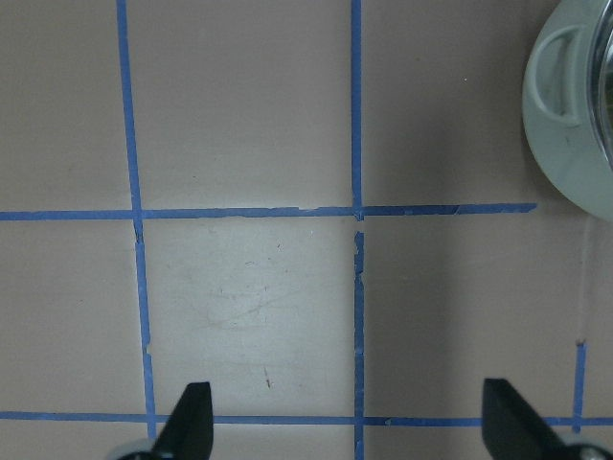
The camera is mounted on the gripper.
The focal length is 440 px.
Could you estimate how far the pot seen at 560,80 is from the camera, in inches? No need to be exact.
13 inches.
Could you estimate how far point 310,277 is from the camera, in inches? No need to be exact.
19 inches.
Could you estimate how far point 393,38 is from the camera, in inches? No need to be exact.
17 inches.
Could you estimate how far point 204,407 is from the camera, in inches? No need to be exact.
5 inches.
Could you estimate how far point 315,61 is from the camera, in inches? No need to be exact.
18 inches.
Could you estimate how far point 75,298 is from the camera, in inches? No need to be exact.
20 inches.
